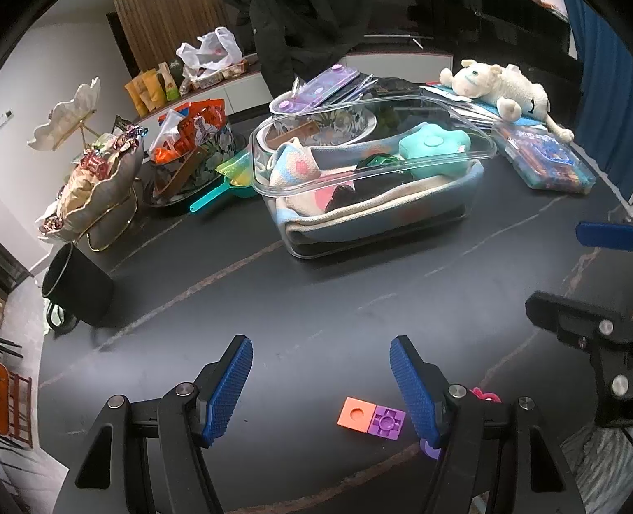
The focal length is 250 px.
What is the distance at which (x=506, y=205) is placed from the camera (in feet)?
0.847

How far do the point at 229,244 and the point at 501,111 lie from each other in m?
0.508

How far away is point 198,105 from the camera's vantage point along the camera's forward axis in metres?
0.283

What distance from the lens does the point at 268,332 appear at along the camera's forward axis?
21.7cm

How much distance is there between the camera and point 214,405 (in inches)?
2.67

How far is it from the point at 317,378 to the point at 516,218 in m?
0.297

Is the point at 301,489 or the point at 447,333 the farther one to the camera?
the point at 447,333

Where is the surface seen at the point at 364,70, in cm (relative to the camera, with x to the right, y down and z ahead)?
(25.0, -101.3, 108.4)

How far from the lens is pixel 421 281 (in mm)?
221

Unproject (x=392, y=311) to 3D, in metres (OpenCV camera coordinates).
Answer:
(0.066, 0.047, 0.210)

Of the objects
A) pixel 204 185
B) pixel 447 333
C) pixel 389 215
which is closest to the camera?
pixel 447 333

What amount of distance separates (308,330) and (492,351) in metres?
0.166

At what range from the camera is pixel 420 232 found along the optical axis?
25.3cm

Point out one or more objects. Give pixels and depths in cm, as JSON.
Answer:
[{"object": "teal flower toy", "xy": [433, 146], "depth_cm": 21.3}, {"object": "worktop", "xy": [319, 300], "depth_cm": 22.7}]

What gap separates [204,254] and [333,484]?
274 mm

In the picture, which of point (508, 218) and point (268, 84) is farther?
point (268, 84)

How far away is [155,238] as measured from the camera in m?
0.328

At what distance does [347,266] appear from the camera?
0.244 metres
